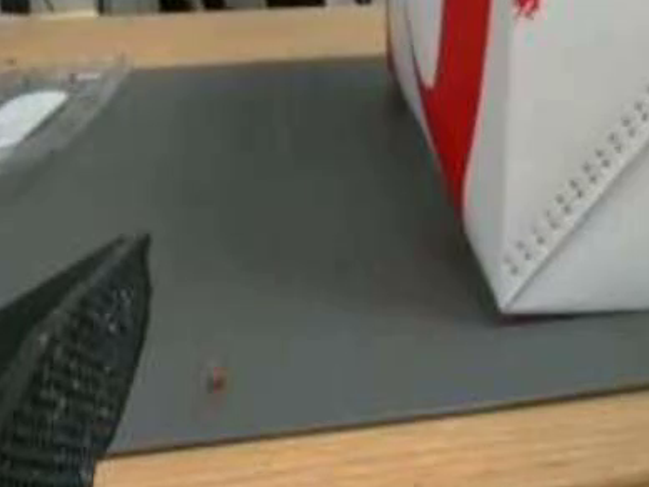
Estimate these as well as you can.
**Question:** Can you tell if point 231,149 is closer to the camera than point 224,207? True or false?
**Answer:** False.

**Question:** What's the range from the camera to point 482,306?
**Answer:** 0.239 m.

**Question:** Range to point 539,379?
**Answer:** 0.202 m.

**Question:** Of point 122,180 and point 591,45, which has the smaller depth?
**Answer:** Point 591,45.

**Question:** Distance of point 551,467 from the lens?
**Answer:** 0.174 m.

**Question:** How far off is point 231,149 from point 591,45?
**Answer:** 0.227 m.

